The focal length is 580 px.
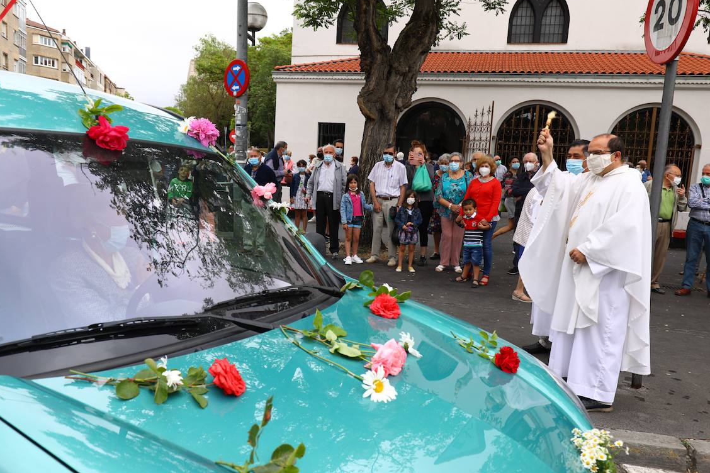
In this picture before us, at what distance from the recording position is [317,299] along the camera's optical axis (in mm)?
2564

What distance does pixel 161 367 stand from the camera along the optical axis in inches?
65.9

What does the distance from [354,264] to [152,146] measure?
8011 millimetres

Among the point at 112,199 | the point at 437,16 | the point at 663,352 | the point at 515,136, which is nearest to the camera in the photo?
the point at 112,199

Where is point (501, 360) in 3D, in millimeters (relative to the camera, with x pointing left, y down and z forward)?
(-612, 517, 2456)

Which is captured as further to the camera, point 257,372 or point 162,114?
point 162,114

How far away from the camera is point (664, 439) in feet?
14.0

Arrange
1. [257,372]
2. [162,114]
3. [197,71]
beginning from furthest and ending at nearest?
[197,71], [162,114], [257,372]

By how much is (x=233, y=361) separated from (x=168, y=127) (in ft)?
4.74

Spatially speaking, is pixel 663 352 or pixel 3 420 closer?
pixel 3 420

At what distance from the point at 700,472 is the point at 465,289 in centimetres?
496

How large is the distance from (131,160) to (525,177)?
8956 millimetres

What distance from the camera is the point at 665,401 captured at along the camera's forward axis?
5.05 meters

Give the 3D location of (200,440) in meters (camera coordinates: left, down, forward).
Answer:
(0.40, 0.53, 1.48)

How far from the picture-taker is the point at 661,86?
19.3 meters

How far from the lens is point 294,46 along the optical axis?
23.9 metres

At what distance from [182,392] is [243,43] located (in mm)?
10520

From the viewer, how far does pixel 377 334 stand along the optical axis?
7.87 ft

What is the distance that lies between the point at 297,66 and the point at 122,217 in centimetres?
2089

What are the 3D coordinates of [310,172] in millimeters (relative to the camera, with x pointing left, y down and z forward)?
(1076, -1553, 13834)

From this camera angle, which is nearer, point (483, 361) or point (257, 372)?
point (257, 372)

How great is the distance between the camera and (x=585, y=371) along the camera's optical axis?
474 cm

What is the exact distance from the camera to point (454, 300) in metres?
8.09
